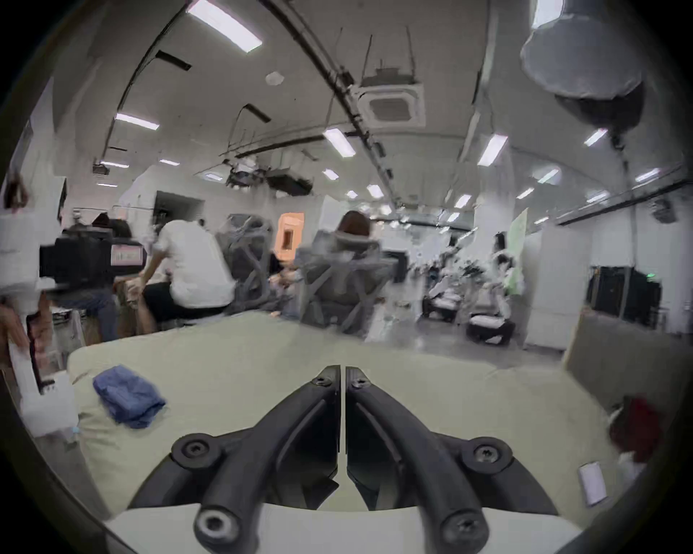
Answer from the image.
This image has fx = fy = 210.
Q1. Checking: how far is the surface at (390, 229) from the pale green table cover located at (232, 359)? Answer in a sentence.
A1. They're about 7.20 metres apart.

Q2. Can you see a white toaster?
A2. No.

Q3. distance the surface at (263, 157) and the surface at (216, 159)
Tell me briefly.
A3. About 1.69 metres, straight-line.

